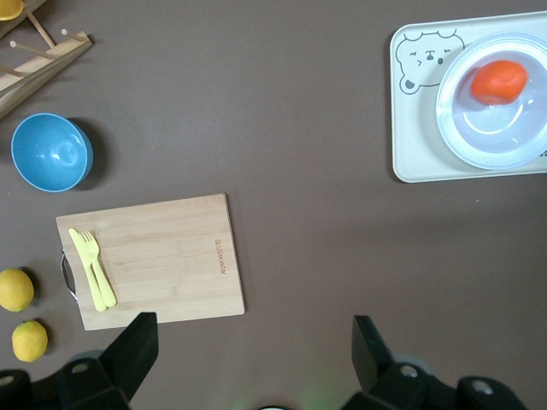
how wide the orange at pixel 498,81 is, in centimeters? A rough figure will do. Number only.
7
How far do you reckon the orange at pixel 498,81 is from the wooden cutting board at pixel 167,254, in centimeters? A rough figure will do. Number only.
64
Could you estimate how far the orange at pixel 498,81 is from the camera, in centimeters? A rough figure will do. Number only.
53
